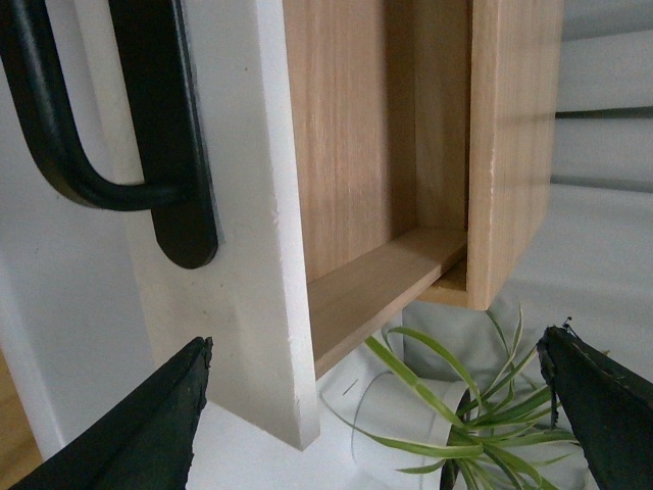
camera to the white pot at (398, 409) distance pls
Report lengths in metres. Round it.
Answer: It's 0.53 metres away.
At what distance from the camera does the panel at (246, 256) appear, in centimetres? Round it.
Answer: Its depth is about 11 centimetres.
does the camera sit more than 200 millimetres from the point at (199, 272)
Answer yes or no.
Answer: No.
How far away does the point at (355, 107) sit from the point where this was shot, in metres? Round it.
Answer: I'd estimate 0.24 metres.
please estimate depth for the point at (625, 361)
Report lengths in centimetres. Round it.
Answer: Roughly 47 centimetres.
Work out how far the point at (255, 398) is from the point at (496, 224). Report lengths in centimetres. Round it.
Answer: Roughly 16 centimetres in a straight line.
